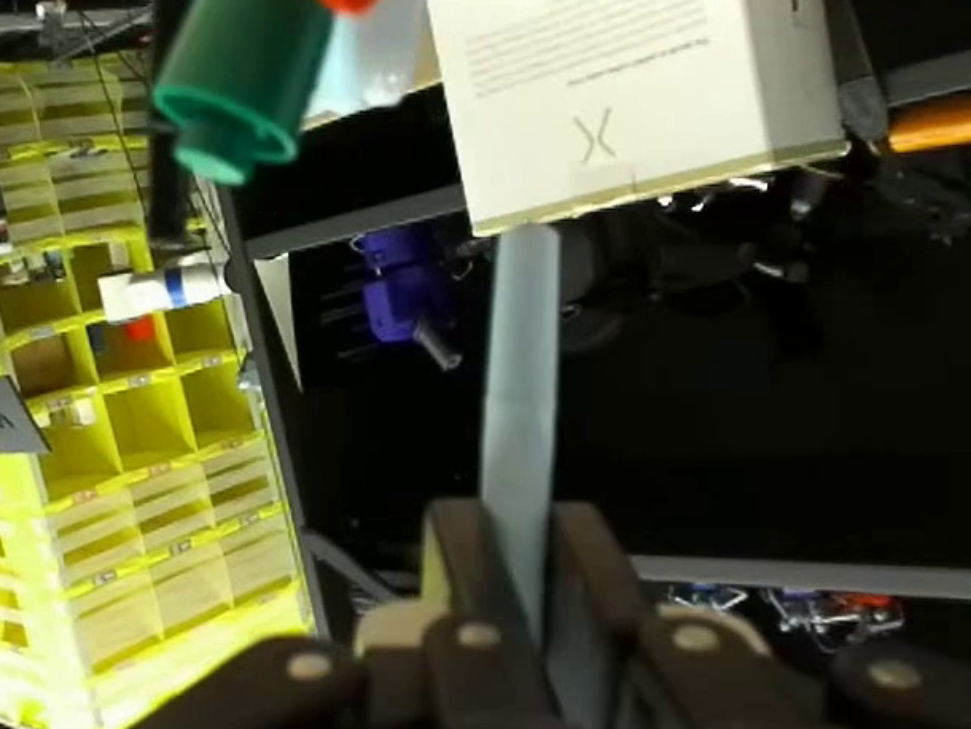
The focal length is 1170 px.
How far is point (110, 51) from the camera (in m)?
3.81
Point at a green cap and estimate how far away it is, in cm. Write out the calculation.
Position in the image: (237, 77)
Endpoints: (178, 33), (317, 72)
Size in pixels = √((317 - 178)² + (72 - 33)²) = 144 px
True size ≈ 1.7 cm
Depth = focal length · true size / size in pixels = 1170 · 1.7 / 144 = 13.8 cm
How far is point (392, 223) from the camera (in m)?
1.24
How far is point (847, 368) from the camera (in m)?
1.18
